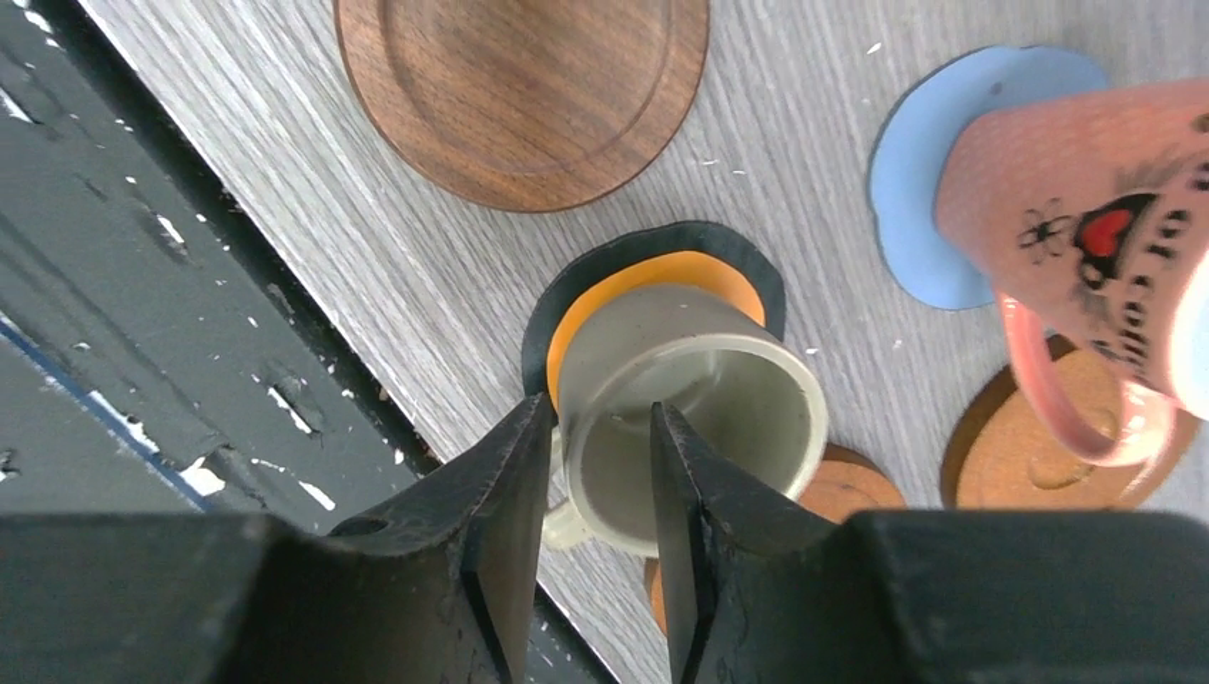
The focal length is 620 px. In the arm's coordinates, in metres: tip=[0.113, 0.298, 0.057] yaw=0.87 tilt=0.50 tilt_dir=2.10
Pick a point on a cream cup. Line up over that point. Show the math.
Cream cup: at (727, 415)
Where the gripper would land: (591, 400)
Error right in the image ~ 0.046 m
Error up in the image ~ -0.020 m
Image right, in the arm's axes = (cos(yaw), sin(yaw)) = (cos(0.87), sin(0.87)) = (0.645, 0.764)
Image up, in the arm's axes = (-sin(yaw), cos(yaw)) = (-0.764, 0.645)
Move = error right * image right + error up * image up = 0.046 * (0.645, 0.764) + (-0.020) * (-0.764, 0.645) = (0.045, 0.022) m
Goal = tip + move = (0.113, 0.298) + (0.045, 0.022) = (0.158, 0.320) m
Distance to move = sqrt(0.045**2 + 0.022**2) = 0.050 m
Lined up to begin with (within 0.02 m)? 0.050 >= 0.02, so no
